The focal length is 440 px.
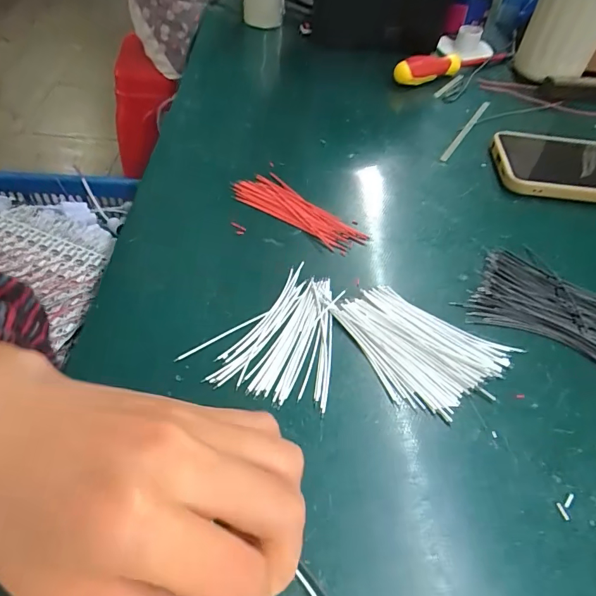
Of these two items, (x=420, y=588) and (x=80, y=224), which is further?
(x=80, y=224)

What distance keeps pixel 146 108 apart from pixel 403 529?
1172mm

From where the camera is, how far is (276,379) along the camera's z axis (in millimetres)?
230

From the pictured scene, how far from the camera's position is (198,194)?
320 mm

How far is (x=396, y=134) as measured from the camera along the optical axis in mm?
410

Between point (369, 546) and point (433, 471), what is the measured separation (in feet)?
0.153

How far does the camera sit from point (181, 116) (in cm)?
39.2

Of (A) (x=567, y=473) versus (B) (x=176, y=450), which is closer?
(B) (x=176, y=450)

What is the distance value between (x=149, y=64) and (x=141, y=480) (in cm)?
120.5

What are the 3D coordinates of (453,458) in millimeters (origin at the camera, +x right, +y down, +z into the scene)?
(75, 77, 212)

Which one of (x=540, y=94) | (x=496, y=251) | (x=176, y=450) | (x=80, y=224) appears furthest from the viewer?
(x=80, y=224)

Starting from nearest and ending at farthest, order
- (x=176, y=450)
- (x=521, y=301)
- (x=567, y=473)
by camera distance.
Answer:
(x=176, y=450) < (x=567, y=473) < (x=521, y=301)

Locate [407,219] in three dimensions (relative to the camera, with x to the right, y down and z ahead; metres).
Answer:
(0.083, -0.059, 0.333)

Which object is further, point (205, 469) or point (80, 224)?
point (80, 224)

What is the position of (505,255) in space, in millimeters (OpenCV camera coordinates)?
(144, -30, 307)

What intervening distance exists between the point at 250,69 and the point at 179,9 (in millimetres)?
679

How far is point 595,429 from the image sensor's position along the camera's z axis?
229mm

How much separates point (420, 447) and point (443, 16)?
516 millimetres

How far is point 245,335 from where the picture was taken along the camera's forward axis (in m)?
0.247

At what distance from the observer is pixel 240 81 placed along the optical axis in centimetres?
43.1

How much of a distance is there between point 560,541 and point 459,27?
54.5cm

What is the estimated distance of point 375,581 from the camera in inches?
6.97

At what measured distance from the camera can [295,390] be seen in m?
0.227
